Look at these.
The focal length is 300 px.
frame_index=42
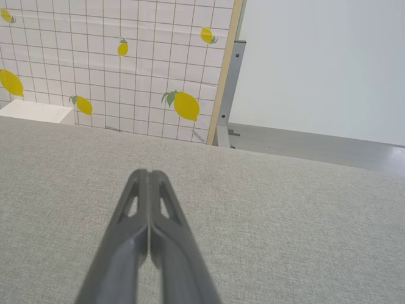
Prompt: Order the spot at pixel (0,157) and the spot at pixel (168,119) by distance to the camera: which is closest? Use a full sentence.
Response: Measured from the camera, the closer of the spot at pixel (0,157) and the spot at pixel (168,119) is the spot at pixel (0,157).

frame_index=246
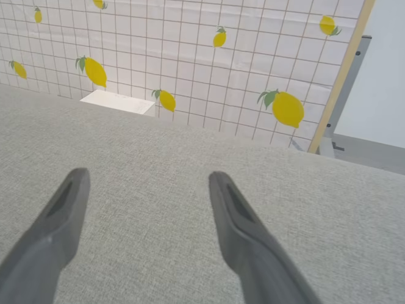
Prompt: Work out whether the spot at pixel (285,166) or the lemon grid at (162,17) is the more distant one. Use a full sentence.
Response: Between the spot at pixel (285,166) and the lemon grid at (162,17), the greater distance from the camera belongs to the lemon grid at (162,17).

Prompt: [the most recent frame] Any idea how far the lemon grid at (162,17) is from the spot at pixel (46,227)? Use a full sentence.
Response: Measured in 3D, the distance from the lemon grid at (162,17) to the spot at pixel (46,227) is 80.7 centimetres.

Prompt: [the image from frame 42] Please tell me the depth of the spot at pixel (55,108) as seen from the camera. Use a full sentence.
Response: The estimated depth of the spot at pixel (55,108) from the camera is 91.8 centimetres.

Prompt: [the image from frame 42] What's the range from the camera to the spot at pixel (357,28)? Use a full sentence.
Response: The camera depth at the spot at pixel (357,28) is 96.2 centimetres.

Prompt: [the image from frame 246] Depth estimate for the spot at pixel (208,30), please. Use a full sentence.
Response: From the lens, the spot at pixel (208,30) is about 77.9 centimetres away.

